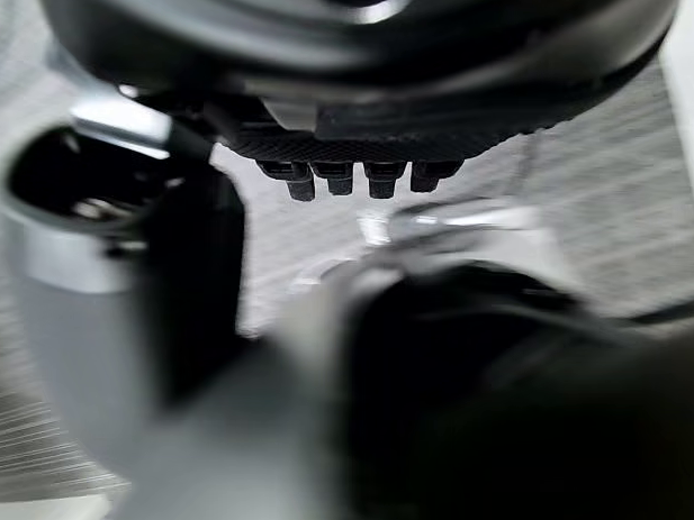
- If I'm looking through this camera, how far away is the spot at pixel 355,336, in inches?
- I'd estimate 3.0 in.
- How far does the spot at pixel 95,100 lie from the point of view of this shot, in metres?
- Somewhere near 0.056 m.
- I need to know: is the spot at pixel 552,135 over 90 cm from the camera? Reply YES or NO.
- NO
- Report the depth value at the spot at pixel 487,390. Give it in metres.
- Approximately 0.070 m.
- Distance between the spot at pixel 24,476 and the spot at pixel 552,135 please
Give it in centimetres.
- ~174.6 cm
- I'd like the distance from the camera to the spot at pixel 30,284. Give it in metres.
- Roughly 0.056 m from the viewpoint.
